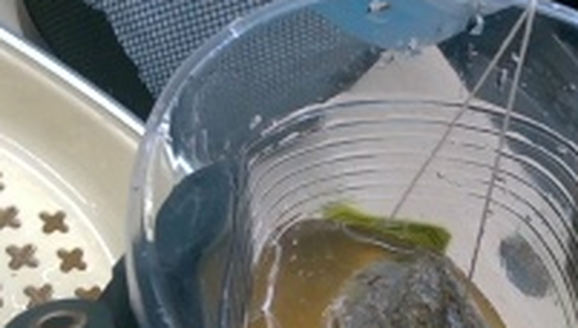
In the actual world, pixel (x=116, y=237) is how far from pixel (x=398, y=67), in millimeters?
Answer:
85 mm
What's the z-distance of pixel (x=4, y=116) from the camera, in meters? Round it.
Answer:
0.17 m
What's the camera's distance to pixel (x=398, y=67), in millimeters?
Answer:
146 mm
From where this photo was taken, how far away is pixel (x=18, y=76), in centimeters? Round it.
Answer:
16 cm
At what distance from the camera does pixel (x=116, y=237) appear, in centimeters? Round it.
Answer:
17 cm
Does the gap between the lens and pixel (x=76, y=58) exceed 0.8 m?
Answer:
No
